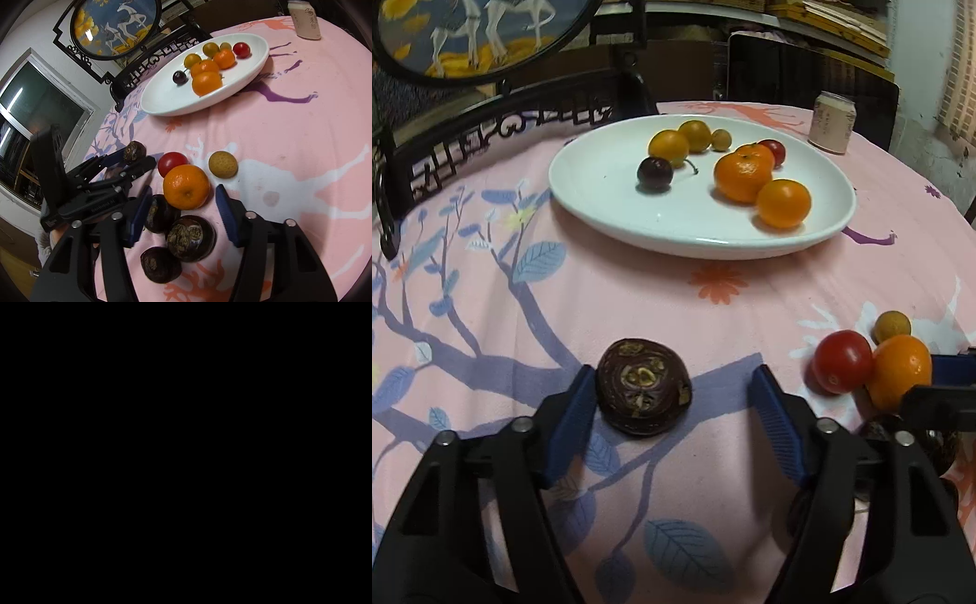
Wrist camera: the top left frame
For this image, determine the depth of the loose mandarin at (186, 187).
10.7 cm
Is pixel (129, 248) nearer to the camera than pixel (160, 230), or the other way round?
Pixel (160, 230)
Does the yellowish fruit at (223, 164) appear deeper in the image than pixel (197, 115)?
No
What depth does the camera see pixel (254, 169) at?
11.3 cm
